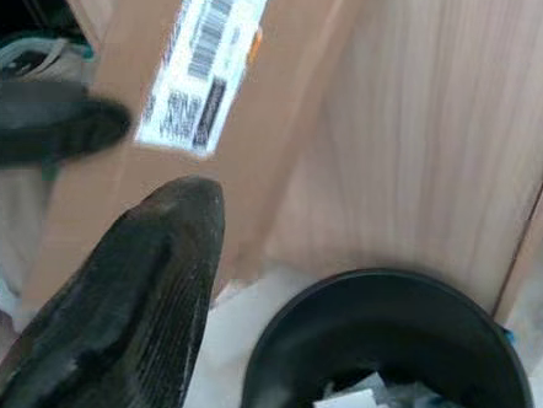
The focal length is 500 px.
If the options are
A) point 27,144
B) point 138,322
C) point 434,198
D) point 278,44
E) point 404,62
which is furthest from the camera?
point 434,198

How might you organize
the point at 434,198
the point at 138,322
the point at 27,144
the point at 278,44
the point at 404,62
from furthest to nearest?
the point at 434,198 → the point at 404,62 → the point at 278,44 → the point at 27,144 → the point at 138,322

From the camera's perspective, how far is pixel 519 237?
0.473 metres

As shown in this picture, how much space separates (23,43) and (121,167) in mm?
945

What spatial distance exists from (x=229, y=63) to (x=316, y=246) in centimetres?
49.5

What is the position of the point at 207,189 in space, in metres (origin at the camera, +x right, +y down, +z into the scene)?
(-0.012, -0.003, 0.093)

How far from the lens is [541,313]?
768mm

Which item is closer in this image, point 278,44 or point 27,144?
point 27,144

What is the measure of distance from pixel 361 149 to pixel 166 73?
307mm

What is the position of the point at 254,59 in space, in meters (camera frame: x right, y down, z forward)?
(-0.009, -0.078, 0.271)

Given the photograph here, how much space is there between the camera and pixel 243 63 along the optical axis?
0.873 feet

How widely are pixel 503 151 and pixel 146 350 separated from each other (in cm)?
41.2

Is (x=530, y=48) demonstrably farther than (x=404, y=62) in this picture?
No

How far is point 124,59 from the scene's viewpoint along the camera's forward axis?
0.221 meters

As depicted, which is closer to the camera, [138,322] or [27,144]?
[138,322]

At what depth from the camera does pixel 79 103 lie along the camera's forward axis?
20.9cm

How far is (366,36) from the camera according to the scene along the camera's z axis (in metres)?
0.405

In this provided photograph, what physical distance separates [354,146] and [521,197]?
170mm

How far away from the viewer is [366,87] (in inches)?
17.55

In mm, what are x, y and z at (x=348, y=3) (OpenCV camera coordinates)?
(51, -134, 326)

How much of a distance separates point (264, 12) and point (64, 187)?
132 millimetres

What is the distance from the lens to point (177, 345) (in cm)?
7.4

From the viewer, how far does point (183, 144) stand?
26.7cm
